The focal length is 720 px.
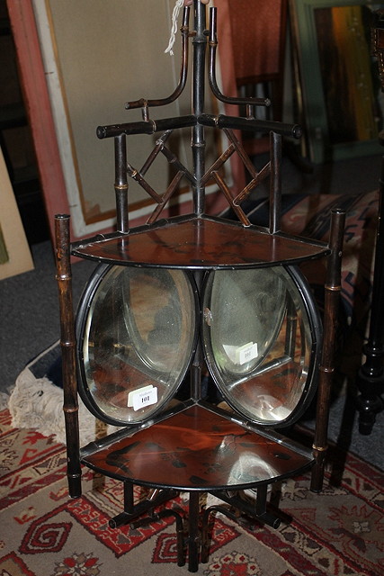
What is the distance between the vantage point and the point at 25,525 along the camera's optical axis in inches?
54.9

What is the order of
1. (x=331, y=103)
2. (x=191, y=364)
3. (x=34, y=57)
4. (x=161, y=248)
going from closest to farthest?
(x=161, y=248) < (x=191, y=364) < (x=34, y=57) < (x=331, y=103)

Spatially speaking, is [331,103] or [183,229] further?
[331,103]

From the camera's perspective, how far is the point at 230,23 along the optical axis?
311 centimetres

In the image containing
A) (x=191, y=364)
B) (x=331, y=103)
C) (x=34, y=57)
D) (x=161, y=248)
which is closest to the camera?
(x=161, y=248)

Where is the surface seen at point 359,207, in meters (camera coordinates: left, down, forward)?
(-0.49, -0.24, 2.13)

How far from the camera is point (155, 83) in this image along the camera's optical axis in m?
2.77

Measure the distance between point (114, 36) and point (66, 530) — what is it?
1850mm

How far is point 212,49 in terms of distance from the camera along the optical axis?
1110 millimetres

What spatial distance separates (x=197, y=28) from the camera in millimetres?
1102

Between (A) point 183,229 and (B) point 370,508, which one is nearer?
(A) point 183,229

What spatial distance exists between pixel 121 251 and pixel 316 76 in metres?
2.93

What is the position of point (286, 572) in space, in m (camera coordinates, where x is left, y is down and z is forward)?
(-0.16, 0.50, 1.26)

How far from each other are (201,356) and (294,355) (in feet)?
0.69

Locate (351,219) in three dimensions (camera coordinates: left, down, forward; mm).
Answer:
(-463, -200, 2102)

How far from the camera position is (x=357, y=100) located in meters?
3.74

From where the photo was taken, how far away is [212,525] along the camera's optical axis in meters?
1.38

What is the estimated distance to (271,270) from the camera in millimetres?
1099

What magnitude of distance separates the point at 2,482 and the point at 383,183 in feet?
3.31

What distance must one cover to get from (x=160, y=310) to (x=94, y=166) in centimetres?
163

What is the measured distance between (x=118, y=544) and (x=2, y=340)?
104 centimetres

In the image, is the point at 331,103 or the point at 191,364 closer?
the point at 191,364

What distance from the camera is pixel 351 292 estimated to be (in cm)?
184
